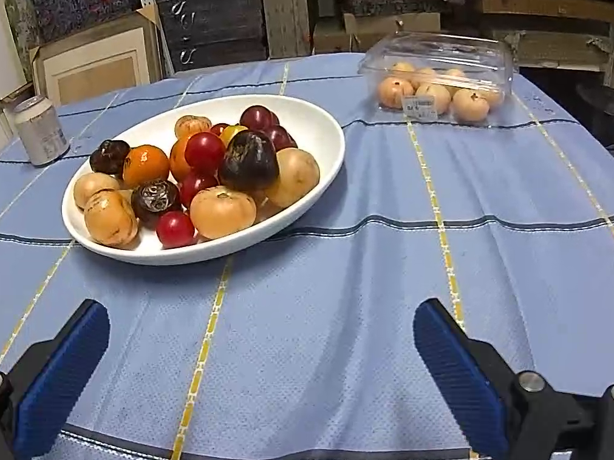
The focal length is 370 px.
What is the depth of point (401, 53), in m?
0.388
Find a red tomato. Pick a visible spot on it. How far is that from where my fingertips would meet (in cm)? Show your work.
Where the fingertips would meet: at (263, 301), depth ≈ 12.9 cm
Red tomato: at (203, 148), depth ≈ 27.9 cm
Ahead = object depth − fingertip depth = 27.9 − 12.9 = 15.0 cm
Right of the fingertips ≈ -4.4 cm
Down from the fingertips ≈ -7.4 cm
Distance = √(ahead² + right² + down²) = √(15.0² + (-4.4)² + (-7.4)²) = 17.3 cm
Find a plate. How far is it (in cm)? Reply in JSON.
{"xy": [311, 127], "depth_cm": 35.5}
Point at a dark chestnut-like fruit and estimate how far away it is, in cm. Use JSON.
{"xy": [109, 157], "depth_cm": 32.0}
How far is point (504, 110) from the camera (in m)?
0.367
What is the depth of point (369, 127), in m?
0.385
